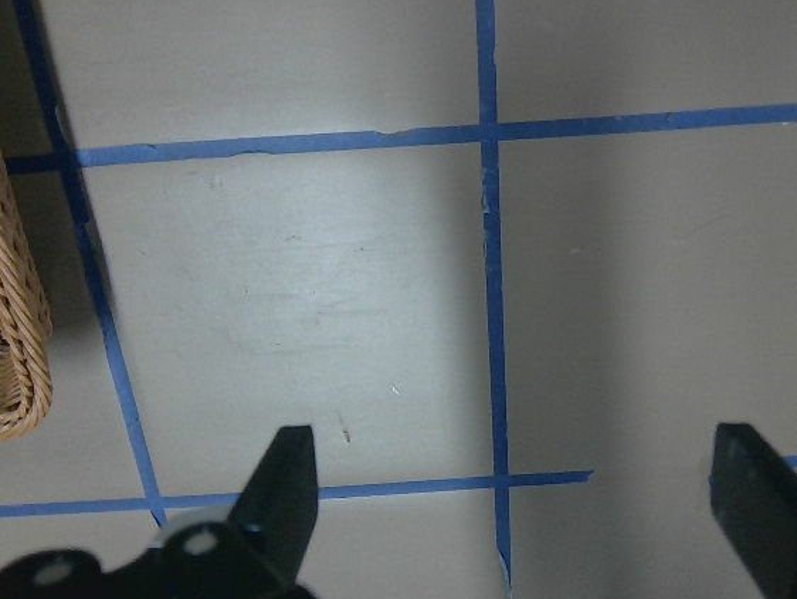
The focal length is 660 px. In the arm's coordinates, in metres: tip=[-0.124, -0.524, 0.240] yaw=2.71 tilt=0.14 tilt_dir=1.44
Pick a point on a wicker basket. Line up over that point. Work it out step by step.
Wicker basket: pixel (26, 392)
Where the gripper would land: (475, 205)
Error right in the picture: about -0.238 m
Error up in the picture: about -0.076 m
Picture right, in the arm's axes = (cos(yaw), sin(yaw)) = (cos(2.71), sin(2.71)) = (-0.908, 0.418)
Picture up, in the arm's axes = (-sin(yaw), cos(yaw)) = (-0.418, -0.908)
Move = error right * picture right + error up * picture up = -0.238 * (-0.908, 0.418) + (-0.076) * (-0.418, -0.908) = (0.248, -0.030) m
Target = tip + move = (-0.124, -0.524) + (0.248, -0.030) = (0.124, -0.554) m
Length of the move = sqrt(0.248^2 + (-0.030)^2) = 0.250 m
Lined up before the move (within 0.02 m)? 0.250 >= 0.02, so no
